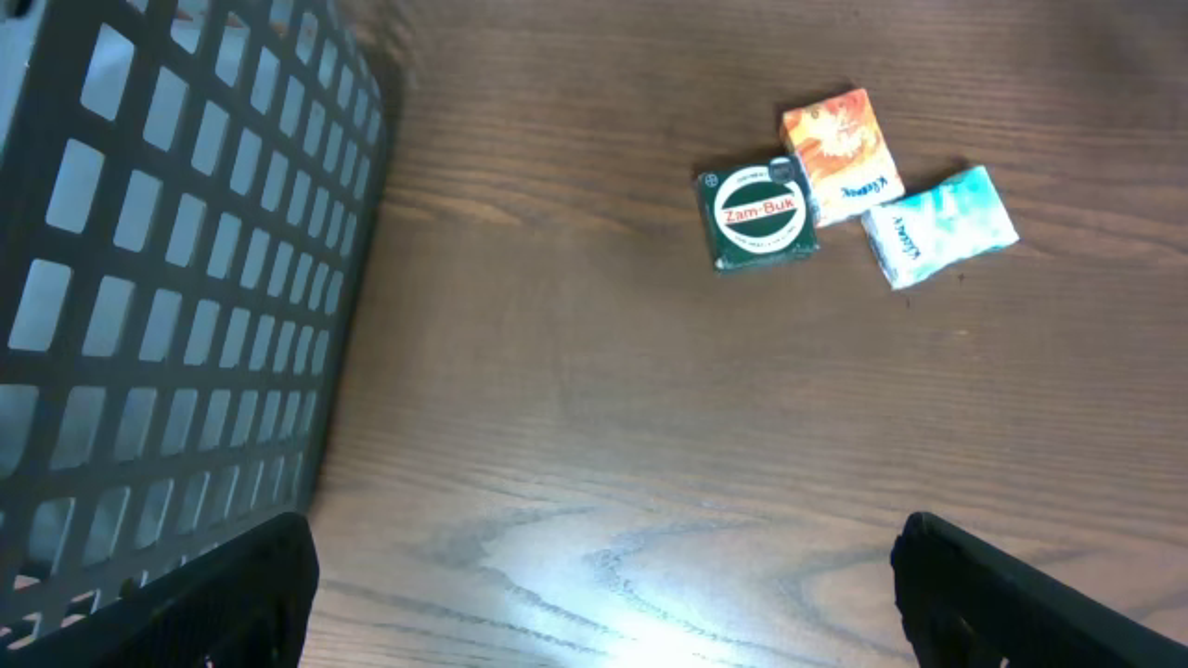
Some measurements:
- What gripper opening do I need for the orange packet at pixel <830, 128>?
- About 49 mm.
- How wide must the gripper open to fit around the teal packet at pixel <942, 225>?
- About 45 mm.
- I need the length of the orange packet at pixel <830, 128>.
- About 74 mm.
- How long is the teal packet at pixel <942, 225>, measured along its longest visible side?
- About 77 mm.
